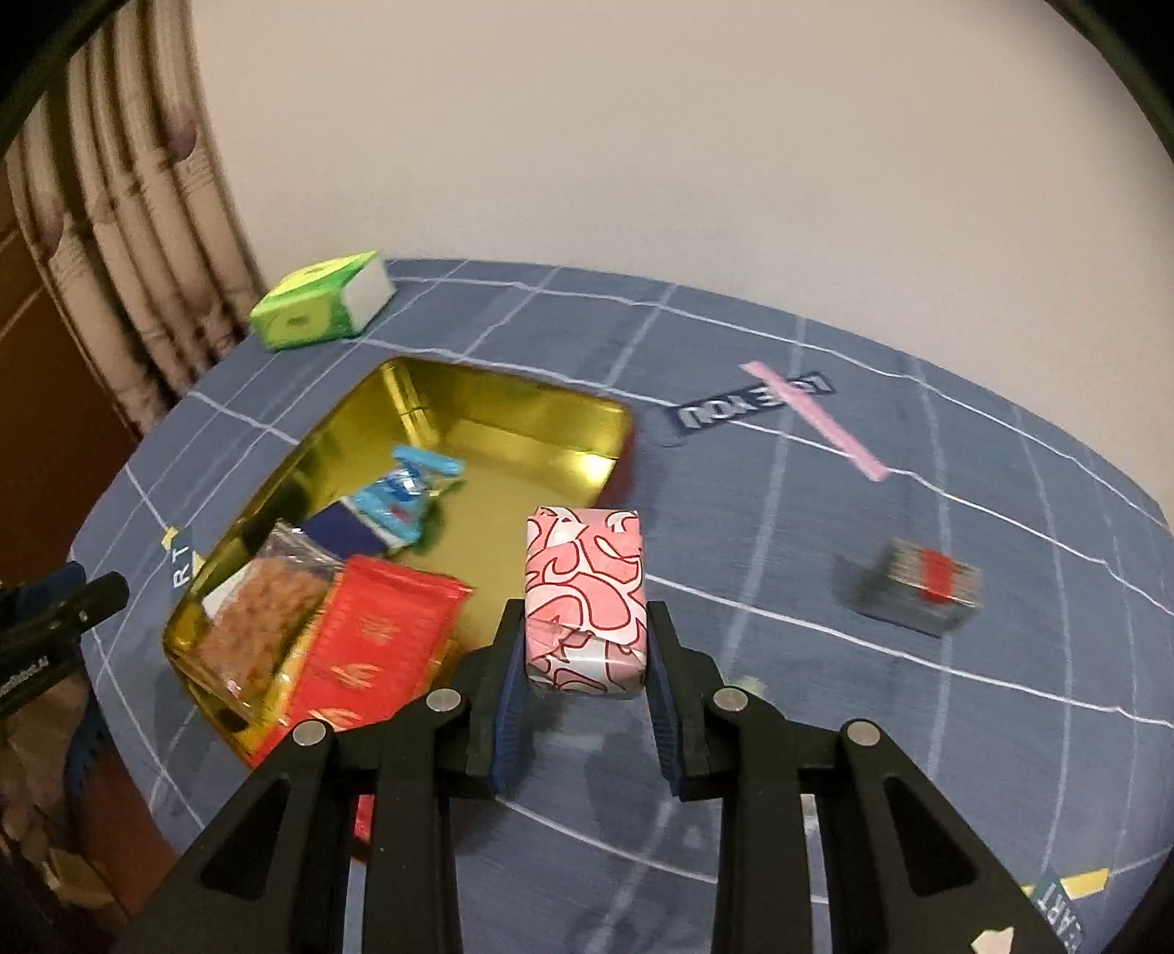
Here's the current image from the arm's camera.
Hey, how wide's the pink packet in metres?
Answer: 0.030m.
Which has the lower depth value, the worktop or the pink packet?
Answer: The pink packet.
